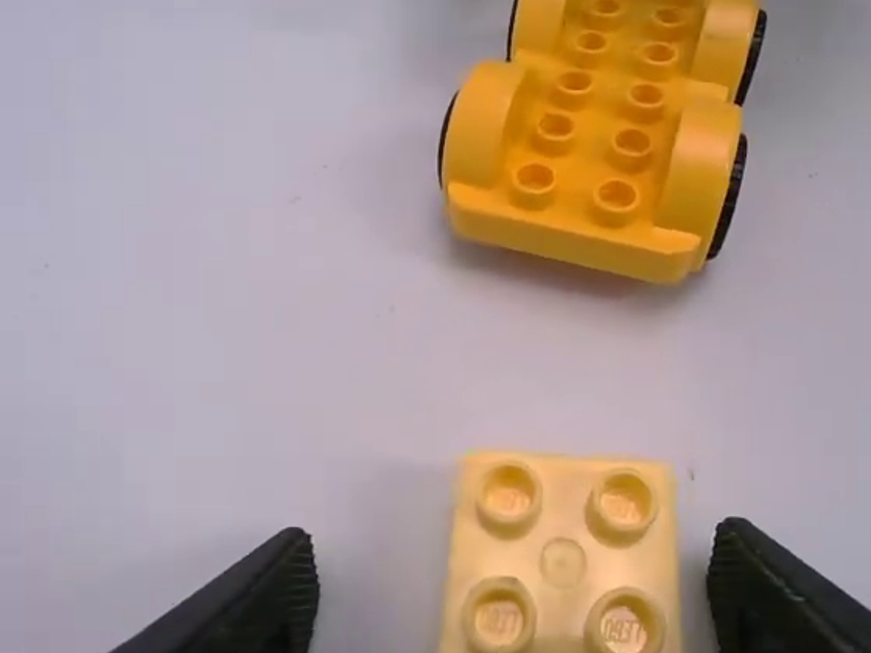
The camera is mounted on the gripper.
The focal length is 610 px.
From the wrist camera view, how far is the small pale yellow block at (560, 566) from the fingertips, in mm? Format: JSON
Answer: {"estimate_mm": 14}
